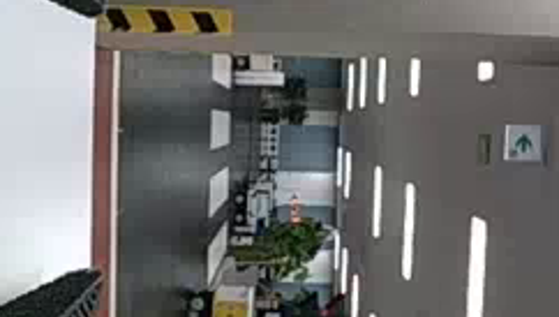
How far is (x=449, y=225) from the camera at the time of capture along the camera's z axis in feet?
16.255

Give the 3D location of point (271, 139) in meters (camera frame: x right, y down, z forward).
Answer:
(-0.169, -0.424, 11.301)

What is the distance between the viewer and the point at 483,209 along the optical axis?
410.4 centimetres

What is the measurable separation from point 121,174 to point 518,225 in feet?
9.012

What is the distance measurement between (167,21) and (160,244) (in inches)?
104.66

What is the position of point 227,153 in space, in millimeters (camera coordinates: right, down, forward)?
(-856, -84, 8418)

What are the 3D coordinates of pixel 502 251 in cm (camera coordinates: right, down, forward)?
(168.5, 69.7, 371.8)

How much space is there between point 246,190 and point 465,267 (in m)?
6.406

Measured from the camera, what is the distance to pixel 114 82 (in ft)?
9.987

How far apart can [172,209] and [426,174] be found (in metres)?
2.993

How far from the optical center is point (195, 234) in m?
5.845

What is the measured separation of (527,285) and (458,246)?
138.4 cm

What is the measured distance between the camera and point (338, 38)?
7.436 ft

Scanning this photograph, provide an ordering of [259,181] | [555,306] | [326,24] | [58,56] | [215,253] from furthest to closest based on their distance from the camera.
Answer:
[259,181], [215,253], [555,306], [326,24], [58,56]

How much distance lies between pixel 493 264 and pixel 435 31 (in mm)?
2467

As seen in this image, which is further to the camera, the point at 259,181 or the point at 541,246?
the point at 259,181

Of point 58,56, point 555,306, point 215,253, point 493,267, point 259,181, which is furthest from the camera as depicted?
point 259,181

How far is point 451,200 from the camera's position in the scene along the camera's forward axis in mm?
4915

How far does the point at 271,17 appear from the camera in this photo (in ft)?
6.976

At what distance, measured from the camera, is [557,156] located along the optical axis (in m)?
2.949

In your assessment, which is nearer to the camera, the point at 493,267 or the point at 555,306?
the point at 555,306

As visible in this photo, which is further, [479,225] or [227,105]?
[227,105]

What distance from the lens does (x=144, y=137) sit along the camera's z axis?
150.04 inches
